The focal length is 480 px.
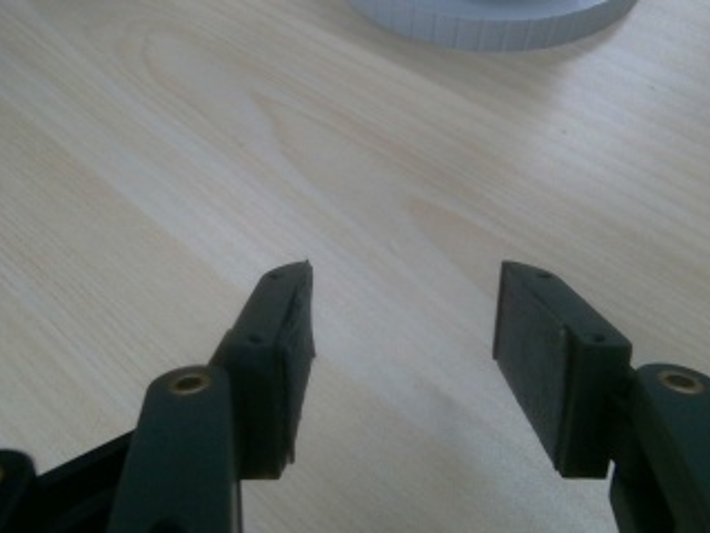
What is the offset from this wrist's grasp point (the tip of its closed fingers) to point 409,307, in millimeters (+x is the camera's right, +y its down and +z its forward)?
(8, 7, 48)

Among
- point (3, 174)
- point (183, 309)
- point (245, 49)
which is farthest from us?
point (245, 49)

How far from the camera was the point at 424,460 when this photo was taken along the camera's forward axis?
14.0 centimetres

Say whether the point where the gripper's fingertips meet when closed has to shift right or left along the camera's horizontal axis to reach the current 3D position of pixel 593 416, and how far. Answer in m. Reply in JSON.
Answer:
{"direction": "right", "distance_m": 0.027}

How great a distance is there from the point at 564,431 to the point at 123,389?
133 millimetres

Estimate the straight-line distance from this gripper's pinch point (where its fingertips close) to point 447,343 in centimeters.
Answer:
5.0

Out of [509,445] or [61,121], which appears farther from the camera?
[61,121]

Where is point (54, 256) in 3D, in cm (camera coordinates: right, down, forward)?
(-11.0, -0.4, 17.7)

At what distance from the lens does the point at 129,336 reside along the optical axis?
0.162 m

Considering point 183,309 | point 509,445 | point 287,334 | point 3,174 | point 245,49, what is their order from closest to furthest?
point 287,334 → point 509,445 → point 183,309 → point 3,174 → point 245,49

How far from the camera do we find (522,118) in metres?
0.194

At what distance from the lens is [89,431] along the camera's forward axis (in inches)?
5.85

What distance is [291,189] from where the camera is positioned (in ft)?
0.607

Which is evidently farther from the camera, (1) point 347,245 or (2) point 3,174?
(2) point 3,174

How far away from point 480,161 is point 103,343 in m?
0.150

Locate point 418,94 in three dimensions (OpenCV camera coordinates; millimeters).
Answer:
(27, -73, 203)

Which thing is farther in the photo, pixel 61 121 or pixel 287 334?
pixel 61 121

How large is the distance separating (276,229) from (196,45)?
11.2 cm

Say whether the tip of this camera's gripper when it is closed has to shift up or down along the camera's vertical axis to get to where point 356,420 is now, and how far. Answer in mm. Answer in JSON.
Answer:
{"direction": "down", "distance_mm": 40}

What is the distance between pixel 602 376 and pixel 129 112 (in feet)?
0.684

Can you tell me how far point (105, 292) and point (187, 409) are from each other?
0.127 metres

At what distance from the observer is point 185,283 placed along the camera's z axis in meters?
0.170

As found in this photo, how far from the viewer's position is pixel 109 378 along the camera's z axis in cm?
15.6

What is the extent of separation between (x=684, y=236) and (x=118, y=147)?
0.716 ft

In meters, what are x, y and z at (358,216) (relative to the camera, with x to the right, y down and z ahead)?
(0.001, -0.018, 0.178)

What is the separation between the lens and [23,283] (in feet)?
0.567

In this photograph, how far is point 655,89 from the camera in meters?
0.197
